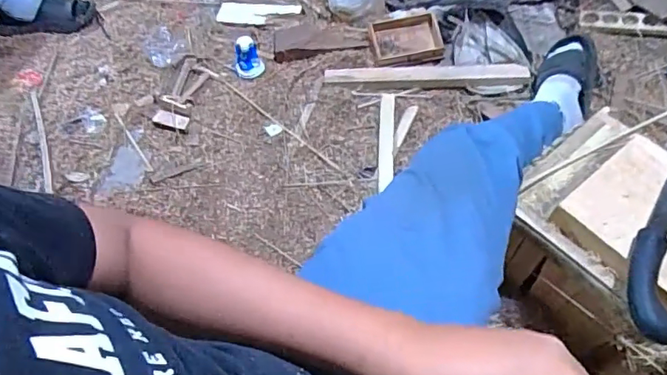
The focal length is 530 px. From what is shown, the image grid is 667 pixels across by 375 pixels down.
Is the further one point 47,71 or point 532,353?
point 47,71

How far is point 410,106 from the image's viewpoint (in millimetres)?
1213

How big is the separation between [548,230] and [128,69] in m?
1.01

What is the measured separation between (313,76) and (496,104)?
422 mm

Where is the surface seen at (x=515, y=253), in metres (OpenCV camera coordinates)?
(0.298, 0.109, 0.892)

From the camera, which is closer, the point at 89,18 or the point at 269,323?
the point at 269,323

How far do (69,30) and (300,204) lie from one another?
2.668ft

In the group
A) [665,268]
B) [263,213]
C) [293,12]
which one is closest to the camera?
[665,268]

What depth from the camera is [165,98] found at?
1162mm

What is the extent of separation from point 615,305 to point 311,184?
0.59 metres

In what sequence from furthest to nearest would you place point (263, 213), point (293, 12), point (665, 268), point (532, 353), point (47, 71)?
1. point (293, 12)
2. point (47, 71)
3. point (263, 213)
4. point (665, 268)
5. point (532, 353)

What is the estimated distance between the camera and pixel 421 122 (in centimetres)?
120.1

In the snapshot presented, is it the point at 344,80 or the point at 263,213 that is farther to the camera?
the point at 344,80

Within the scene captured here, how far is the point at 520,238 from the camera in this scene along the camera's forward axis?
2.890 ft

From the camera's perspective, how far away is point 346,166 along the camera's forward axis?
44.15 inches

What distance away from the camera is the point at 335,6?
4.460 feet

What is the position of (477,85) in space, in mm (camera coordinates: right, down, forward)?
(327, -234, 1225)

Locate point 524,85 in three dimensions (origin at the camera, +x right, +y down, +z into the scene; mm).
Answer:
(423, -226, 1200)

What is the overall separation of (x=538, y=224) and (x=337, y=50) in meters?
0.70

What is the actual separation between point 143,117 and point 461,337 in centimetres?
98.4

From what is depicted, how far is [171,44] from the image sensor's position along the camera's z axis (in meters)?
1.30

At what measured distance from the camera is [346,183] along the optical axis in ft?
3.58

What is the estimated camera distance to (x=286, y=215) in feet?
3.47
